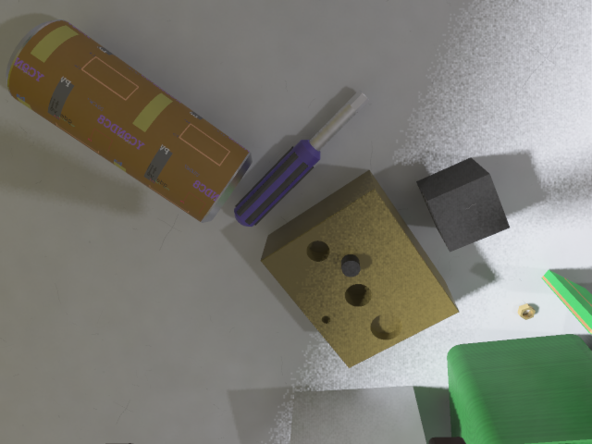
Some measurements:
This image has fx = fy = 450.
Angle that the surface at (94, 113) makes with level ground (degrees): 6
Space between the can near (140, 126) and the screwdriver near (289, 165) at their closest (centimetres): 0.8
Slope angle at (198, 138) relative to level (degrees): 54
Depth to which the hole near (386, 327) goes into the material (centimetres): 0.7
